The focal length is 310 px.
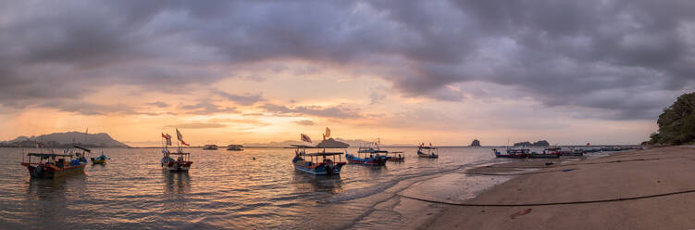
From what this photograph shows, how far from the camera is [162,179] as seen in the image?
123 ft

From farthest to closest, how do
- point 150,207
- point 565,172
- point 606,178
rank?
point 565,172, point 150,207, point 606,178

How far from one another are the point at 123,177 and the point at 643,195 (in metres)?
48.2

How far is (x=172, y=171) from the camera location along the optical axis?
44844 millimetres

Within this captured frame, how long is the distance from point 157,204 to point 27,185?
20.5 meters

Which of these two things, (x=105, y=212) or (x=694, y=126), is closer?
(x=105, y=212)

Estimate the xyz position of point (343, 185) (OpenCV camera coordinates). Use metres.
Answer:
(-0.37, 7.05, 31.59)

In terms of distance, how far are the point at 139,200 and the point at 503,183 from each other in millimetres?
27314

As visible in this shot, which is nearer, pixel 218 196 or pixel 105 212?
pixel 105 212

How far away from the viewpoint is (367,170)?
5078 centimetres

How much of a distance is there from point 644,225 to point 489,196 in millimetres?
10265

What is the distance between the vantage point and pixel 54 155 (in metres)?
38.5

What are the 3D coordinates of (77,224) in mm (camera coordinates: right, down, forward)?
(-13616, 5526, 15781)

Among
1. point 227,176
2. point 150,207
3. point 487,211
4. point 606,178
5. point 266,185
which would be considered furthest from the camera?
point 227,176

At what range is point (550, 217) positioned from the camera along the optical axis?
1031 cm

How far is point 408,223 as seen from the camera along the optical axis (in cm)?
1380

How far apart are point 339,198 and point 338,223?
8017 mm

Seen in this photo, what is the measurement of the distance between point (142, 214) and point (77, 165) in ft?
112

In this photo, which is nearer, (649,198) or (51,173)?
(649,198)

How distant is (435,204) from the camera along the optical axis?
1769cm

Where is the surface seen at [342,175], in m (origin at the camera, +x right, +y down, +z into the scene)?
(-0.62, 8.12, 41.94)

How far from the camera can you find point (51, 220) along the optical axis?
54.7ft

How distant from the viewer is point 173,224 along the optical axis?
619 inches
